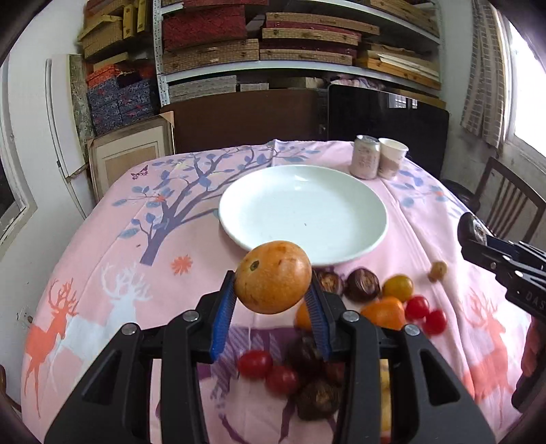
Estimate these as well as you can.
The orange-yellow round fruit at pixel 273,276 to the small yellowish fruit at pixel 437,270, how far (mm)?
About 249 millimeters.
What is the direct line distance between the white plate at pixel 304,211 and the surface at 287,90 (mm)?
About 947 millimeters.
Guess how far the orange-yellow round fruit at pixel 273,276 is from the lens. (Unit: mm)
About 95 millimeters.
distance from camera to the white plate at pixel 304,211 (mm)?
About 332 millimeters.
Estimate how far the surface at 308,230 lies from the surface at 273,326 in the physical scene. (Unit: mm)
About 148 millimeters.
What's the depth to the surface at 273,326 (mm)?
About 196 millimeters.
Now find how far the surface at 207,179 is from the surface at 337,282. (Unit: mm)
About 352 millimeters.
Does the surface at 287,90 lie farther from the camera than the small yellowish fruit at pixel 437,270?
Yes.
